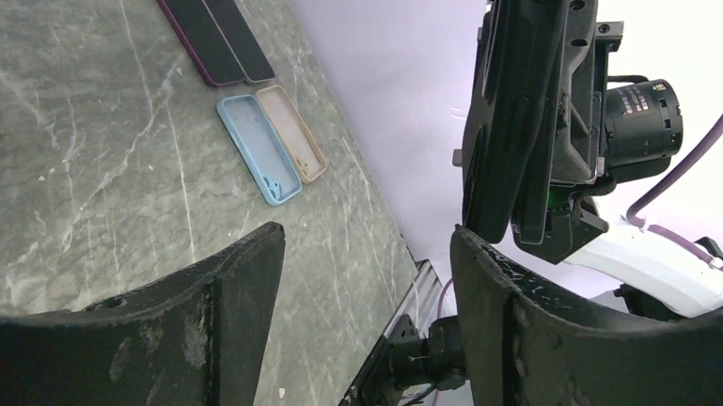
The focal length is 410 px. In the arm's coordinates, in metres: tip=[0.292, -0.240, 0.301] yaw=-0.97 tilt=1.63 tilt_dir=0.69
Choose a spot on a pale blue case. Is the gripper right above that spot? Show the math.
Pale blue case: pixel (253, 133)
Going straight down, the gripper lands at: (21, 382)
Offset right in the picture ≈ 0.081 m
Offset up in the picture ≈ 0.339 m
Picture right, in the arm's axes = (cos(yaw), sin(yaw)) = (cos(-0.97), sin(-0.97)) = (0.565, -0.825)
Picture up, in the arm's axes = (-sin(yaw), cos(yaw)) = (0.825, 0.565)
Move = offset right * picture right + offset up * picture up = 0.081 * (0.565, -0.825) + 0.339 * (0.825, 0.565) = (0.325, 0.125) m
Goal = tip + move = (0.292, -0.240) + (0.325, 0.125) = (0.617, -0.115) m
Distance to move = sqrt(0.325^2 + 0.125^2) = 0.348 m
Lined up (within 0.02 m)? 0.348 >= 0.02, so no
